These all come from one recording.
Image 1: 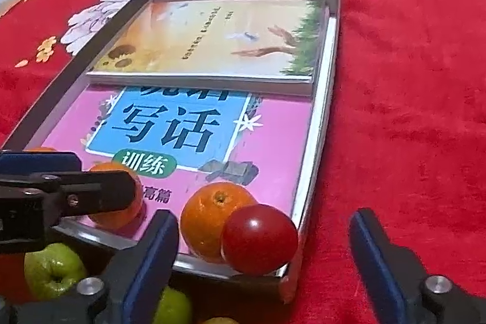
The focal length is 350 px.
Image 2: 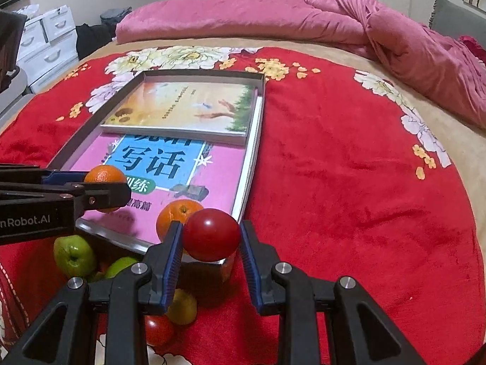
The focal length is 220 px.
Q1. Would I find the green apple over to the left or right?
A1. left

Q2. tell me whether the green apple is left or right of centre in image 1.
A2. left

